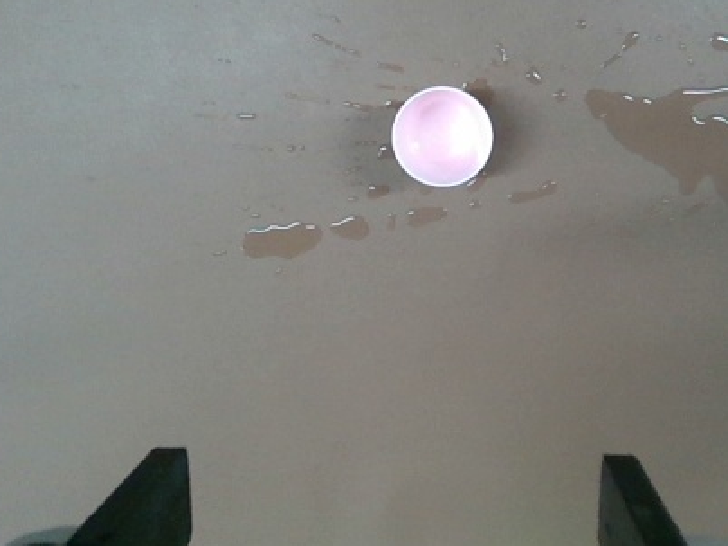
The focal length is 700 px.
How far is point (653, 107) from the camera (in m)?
0.611
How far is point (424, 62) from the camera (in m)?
0.603
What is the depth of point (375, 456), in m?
0.693
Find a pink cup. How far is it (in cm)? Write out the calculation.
Position in the image: (444, 132)
Edge pixels: (391, 136), (492, 136)
Size in pixels = 492 − 391 = 101 px
Real size ≈ 8.0 cm
Distance = focal length × real size ÷ size in pixels = 700 × 8.0 ÷ 101 = 55.4 cm
